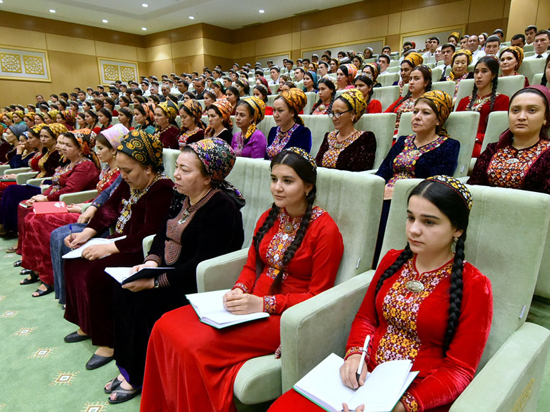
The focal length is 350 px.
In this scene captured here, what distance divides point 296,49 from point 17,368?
12.6 metres

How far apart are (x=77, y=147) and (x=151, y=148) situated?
1.43 metres

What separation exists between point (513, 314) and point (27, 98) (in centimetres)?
1496

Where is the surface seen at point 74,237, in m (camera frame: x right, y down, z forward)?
(-1.18, 0.18, 2.15)

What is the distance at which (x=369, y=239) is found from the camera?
4.56 feet

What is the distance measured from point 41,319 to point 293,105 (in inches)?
87.8

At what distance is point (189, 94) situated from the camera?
567 cm

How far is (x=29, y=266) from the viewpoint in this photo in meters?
2.77

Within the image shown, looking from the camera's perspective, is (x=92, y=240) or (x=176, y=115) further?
(x=176, y=115)

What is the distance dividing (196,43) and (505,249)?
582 inches

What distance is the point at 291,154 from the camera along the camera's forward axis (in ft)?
4.37

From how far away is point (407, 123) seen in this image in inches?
88.8

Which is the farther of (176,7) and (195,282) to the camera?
(176,7)

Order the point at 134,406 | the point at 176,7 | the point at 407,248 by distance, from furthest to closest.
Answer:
1. the point at 176,7
2. the point at 134,406
3. the point at 407,248

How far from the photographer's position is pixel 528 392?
897 mm

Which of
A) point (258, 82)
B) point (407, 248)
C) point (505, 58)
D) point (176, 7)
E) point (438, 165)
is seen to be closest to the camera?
point (407, 248)

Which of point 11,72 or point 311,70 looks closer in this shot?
point 311,70

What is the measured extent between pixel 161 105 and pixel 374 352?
3.52 meters

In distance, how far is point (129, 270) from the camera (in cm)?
168

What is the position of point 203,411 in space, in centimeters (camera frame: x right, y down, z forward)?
(-23, 66, 114)

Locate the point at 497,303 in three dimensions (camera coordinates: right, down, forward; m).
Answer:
(0.68, 0.30, 1.04)

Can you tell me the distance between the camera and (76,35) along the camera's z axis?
1344 centimetres

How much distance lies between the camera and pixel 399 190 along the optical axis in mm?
1269
